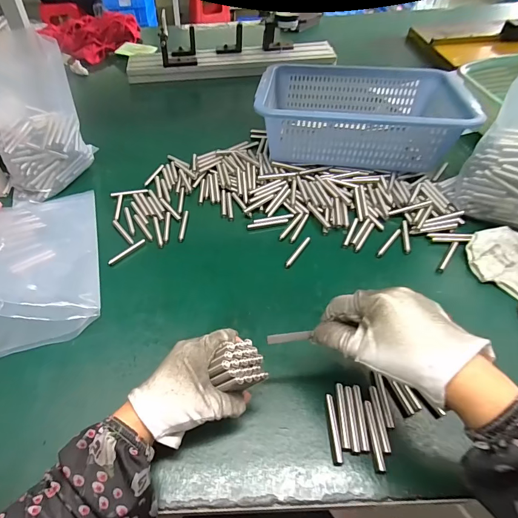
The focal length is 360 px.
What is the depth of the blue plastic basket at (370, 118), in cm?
58.5
